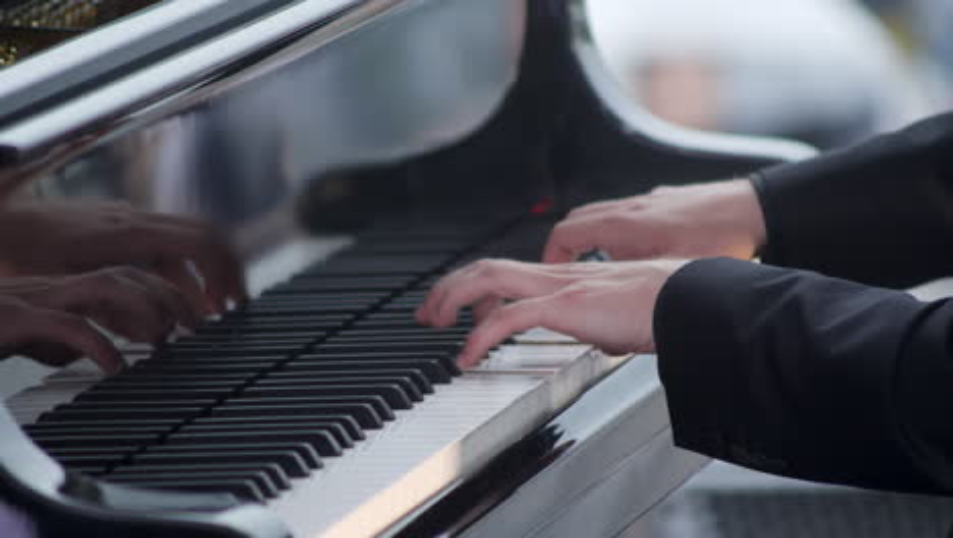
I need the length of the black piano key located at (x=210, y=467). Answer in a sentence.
My estimate is 0.09 metres.
